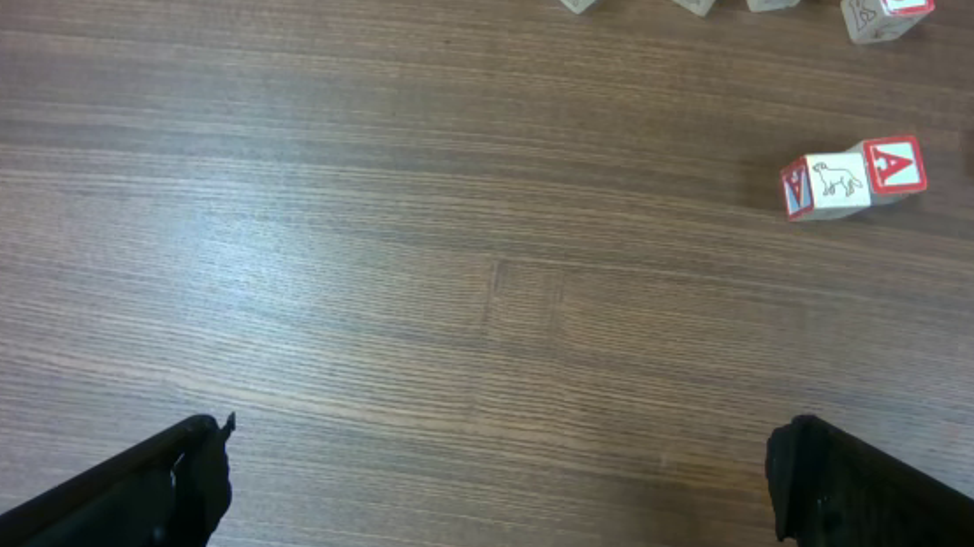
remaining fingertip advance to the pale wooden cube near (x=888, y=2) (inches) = 10.5
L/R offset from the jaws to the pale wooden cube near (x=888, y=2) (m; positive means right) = 0.207
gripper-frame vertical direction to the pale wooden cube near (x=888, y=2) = up
